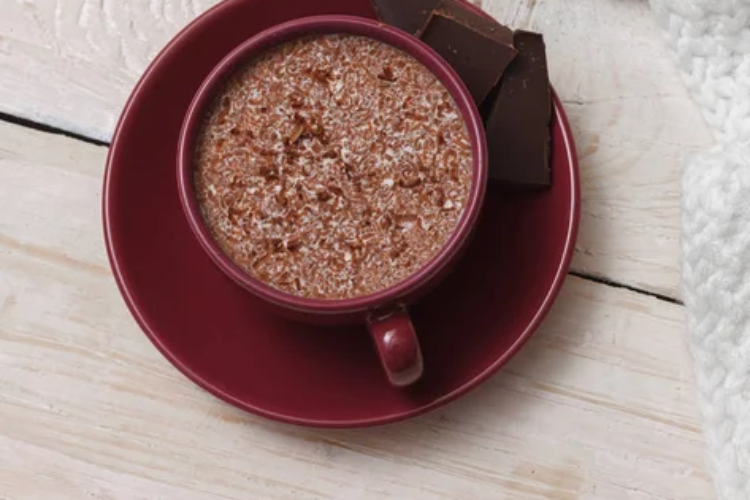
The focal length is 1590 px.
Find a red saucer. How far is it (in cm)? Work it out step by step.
Position in the image: (284, 346)
Opposite edges: (113, 156), (512, 351)
Span in the image = √((512 − 113)² + (351 − 156)²) = 444 px
Real span ≈ 14.5 cm
Distance from the camera = focal length × real span / span in the image = 1590 × 14.5 / 444 = 51.9 cm
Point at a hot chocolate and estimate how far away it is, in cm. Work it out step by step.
Position in the image: (332, 165)
Opposite edges: (195, 188), (468, 146)
Span in the image = √((468 − 195)² + (188 − 146)²) = 276 px
Real span ≈ 8.5 cm
Distance from the camera = focal length × real span / span in the image = 1590 × 8.5 / 276 = 49.0 cm
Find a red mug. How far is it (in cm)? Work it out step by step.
Position in the image: (379, 302)
Opposite edges: (284, 23), (408, 381)
Span in the image = √((408 − 284)² + (381 − 23)²) = 379 px
Real span ≈ 11.4 cm
Distance from the camera = focal length × real span / span in the image = 1590 × 11.4 / 379 = 47.8 cm
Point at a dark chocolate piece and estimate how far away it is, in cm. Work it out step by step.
Position in the image: (522, 118)
Opposite edges: (517, 184), (528, 32)
Span in the image = √((528 − 517)² + (184 − 32)²) = 152 px
Real span ≈ 5.0 cm
Distance from the camera = focal length × real span / span in the image = 1590 × 5.0 / 152 = 52.3 cm
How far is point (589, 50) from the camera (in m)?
0.556
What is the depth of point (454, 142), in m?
0.492
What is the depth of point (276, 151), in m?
0.490
